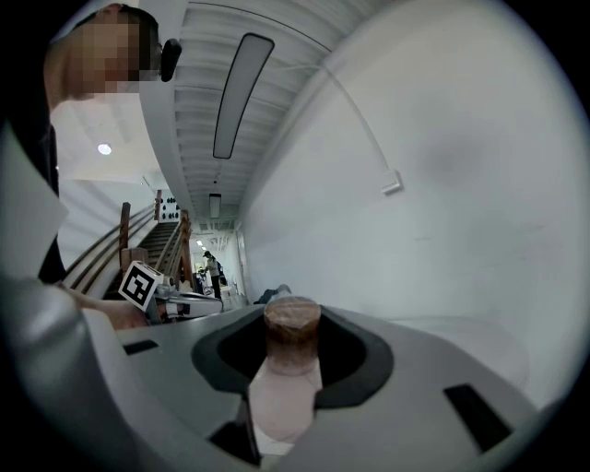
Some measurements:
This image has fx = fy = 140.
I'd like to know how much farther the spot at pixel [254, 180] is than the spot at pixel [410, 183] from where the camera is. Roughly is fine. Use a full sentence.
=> The spot at pixel [254, 180] is farther from the camera than the spot at pixel [410, 183] by 1.7 m.
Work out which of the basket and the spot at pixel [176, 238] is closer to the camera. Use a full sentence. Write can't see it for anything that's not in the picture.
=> can't see it
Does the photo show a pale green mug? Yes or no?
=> no
